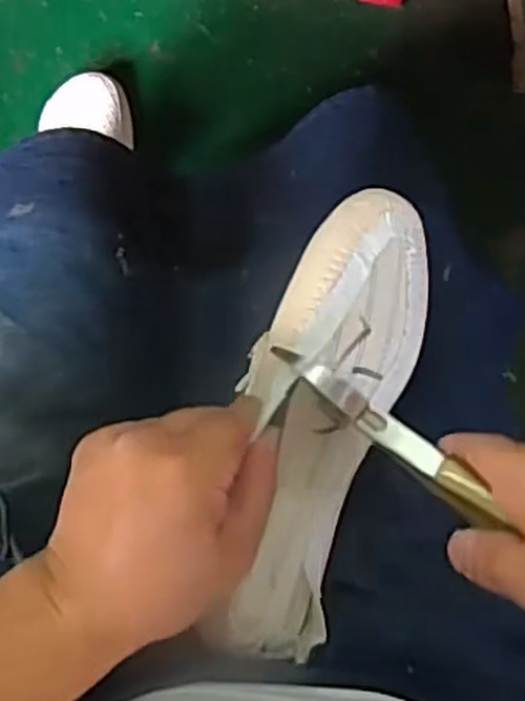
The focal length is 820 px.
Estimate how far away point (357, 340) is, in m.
0.376
